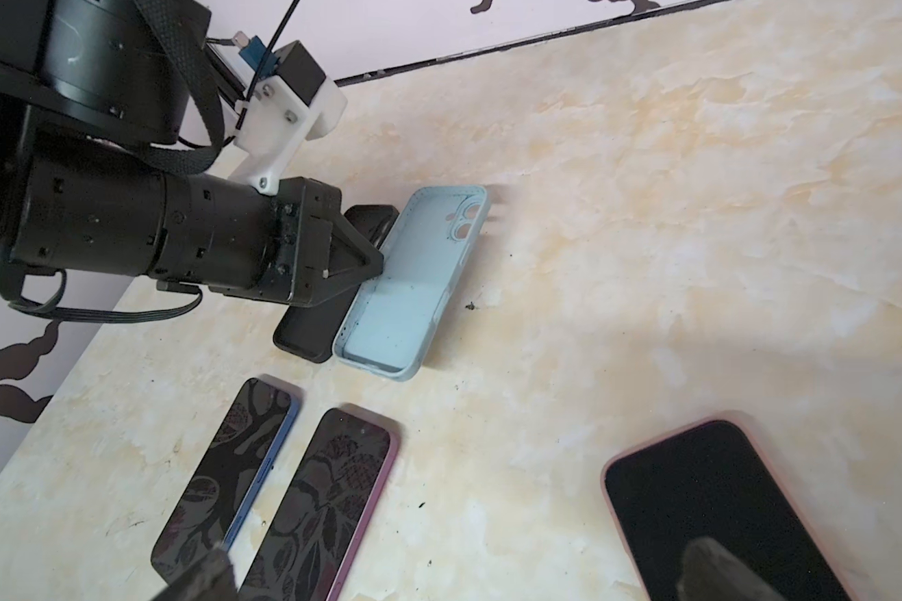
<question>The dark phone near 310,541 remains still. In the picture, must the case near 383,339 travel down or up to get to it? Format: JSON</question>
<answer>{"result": "down"}</answer>
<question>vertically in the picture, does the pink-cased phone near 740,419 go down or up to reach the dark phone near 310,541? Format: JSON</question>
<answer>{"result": "down"}</answer>
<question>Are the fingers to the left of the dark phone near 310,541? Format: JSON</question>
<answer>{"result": false}</answer>
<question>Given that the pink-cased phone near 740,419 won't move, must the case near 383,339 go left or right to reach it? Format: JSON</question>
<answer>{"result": "right"}</answer>
